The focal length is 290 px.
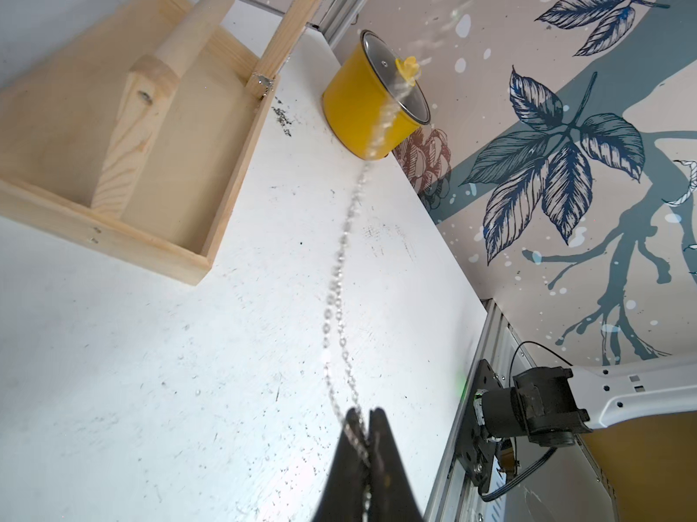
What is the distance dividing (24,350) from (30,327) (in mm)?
13

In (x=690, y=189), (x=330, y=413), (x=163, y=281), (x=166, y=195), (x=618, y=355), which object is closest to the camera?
(x=163, y=281)

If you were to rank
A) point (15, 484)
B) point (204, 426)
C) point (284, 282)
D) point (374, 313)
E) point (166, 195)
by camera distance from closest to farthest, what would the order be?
point (15, 484) → point (204, 426) → point (166, 195) → point (284, 282) → point (374, 313)

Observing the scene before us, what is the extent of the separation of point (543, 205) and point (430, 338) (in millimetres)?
360

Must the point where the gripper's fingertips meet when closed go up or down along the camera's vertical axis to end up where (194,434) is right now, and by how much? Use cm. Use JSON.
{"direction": "down", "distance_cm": 7.0}

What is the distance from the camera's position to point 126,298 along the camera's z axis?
0.228m

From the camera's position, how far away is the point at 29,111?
230mm

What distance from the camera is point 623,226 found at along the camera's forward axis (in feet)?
1.677

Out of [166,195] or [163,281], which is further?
[166,195]

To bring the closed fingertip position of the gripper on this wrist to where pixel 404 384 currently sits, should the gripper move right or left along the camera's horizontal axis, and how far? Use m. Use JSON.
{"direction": "right", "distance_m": 0.070}

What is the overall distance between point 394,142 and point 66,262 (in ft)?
1.494

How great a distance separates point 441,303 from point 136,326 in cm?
45.1

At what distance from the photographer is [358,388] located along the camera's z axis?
0.336 metres

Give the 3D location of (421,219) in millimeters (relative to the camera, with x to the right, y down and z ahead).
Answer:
(157, -83, 619)

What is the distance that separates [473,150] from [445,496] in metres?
0.573

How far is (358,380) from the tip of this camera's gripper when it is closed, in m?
0.258

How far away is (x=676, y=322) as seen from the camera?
0.525 m

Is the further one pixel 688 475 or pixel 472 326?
pixel 688 475

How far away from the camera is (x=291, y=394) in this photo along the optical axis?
282mm

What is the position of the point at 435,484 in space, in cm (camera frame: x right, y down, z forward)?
(10.7, 25.4, 35.6)

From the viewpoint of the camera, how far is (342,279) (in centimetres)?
39.0

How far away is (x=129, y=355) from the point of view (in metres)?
0.216

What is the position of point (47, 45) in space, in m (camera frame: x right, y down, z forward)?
(-0.259, -0.175, 0.263)

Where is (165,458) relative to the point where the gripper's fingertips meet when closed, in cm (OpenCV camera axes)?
(-12.8, 7.6, 11.1)

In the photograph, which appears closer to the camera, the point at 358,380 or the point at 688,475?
the point at 358,380

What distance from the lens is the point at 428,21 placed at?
57.9 centimetres

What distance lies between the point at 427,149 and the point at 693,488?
3.093ft
